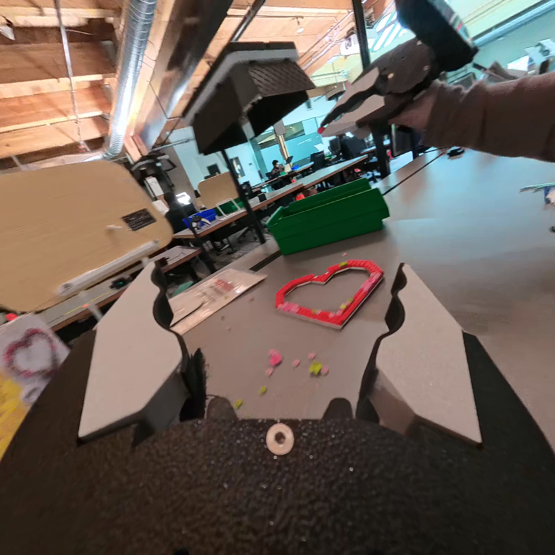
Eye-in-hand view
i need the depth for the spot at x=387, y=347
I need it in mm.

From the viewpoint of this photo, the spot at x=387, y=347 is 75 mm away.

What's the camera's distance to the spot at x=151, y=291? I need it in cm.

The z-distance from the camera to the spot at x=151, y=291 is 9.9 cm.

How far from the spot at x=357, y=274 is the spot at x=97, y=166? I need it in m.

The distance of the spot at x=97, y=166 from the spot at x=357, y=274 is about 0.615 m.

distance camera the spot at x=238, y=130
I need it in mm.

The camera is separated from the spot at x=238, y=130 by 725 mm.

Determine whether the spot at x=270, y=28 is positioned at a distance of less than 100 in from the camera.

No.

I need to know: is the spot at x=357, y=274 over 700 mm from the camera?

No.

